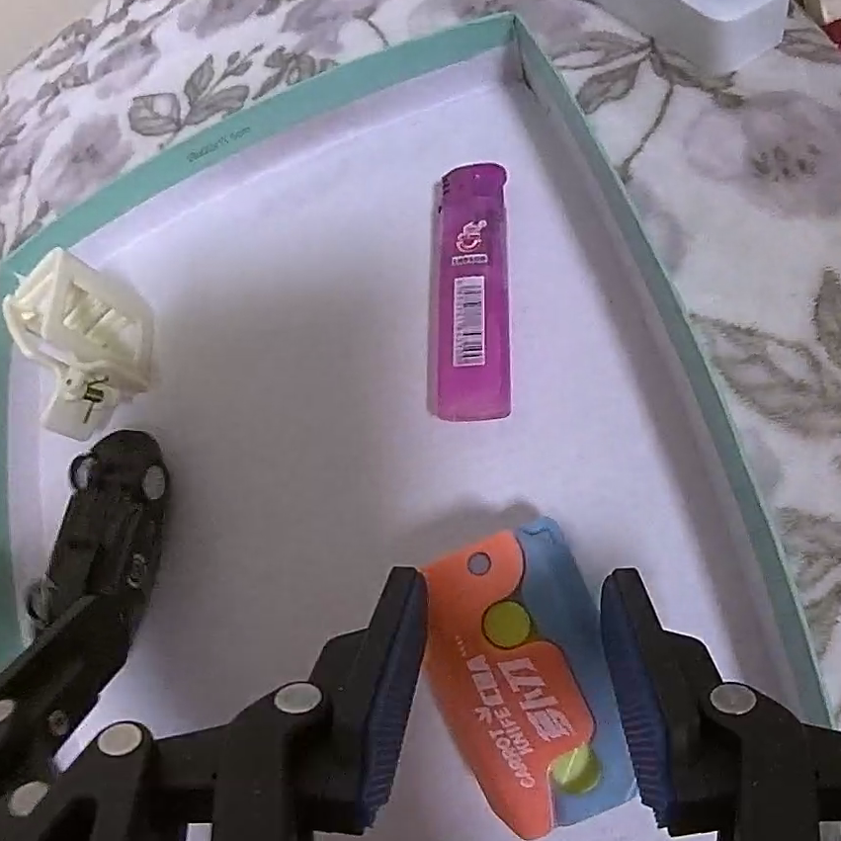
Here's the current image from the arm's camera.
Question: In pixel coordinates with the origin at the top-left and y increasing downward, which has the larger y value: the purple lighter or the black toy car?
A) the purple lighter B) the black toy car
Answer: B

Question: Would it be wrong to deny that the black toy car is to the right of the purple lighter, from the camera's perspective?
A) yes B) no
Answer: B

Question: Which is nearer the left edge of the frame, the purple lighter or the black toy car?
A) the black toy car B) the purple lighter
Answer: A

